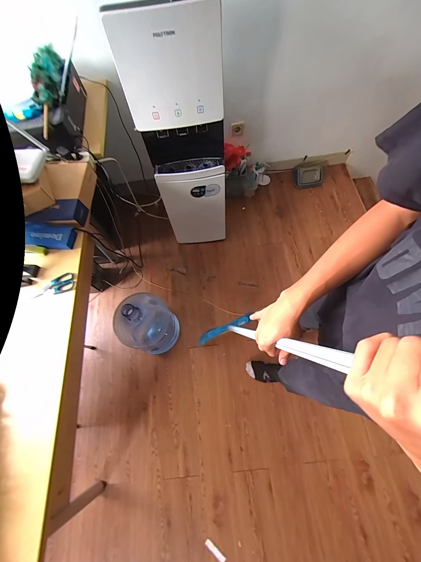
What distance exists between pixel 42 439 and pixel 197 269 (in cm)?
111.2

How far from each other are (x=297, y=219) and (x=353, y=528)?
5.312 ft

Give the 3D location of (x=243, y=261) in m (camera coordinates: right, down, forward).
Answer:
(0.213, -0.125, 1.579)

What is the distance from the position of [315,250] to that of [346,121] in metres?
0.799

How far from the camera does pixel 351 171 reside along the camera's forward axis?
183.4 cm

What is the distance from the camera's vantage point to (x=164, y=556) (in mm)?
1038

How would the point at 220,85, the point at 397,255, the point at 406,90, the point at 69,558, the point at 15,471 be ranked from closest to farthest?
1. the point at 397,255
2. the point at 15,471
3. the point at 220,85
4. the point at 69,558
5. the point at 406,90

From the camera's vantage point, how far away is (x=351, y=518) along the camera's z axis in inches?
41.70

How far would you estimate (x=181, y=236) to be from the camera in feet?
5.117

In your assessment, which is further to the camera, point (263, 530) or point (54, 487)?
point (263, 530)

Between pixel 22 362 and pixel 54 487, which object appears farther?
pixel 54 487

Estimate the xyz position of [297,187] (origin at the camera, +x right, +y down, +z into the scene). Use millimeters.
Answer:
(623, -664, 1725)

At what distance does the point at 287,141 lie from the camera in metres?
1.599

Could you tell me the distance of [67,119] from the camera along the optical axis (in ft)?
2.989

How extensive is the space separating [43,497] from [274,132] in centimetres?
192.4

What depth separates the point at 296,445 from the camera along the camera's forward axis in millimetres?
1182

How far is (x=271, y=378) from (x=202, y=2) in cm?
143.2

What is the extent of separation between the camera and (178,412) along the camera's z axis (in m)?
1.263

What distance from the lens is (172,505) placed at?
1.118 m

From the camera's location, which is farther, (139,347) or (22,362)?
(139,347)

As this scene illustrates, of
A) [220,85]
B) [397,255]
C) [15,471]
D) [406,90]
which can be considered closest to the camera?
[397,255]

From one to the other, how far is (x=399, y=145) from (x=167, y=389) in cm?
135.6

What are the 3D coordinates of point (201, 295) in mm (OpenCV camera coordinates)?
(-54, 88, 1507)
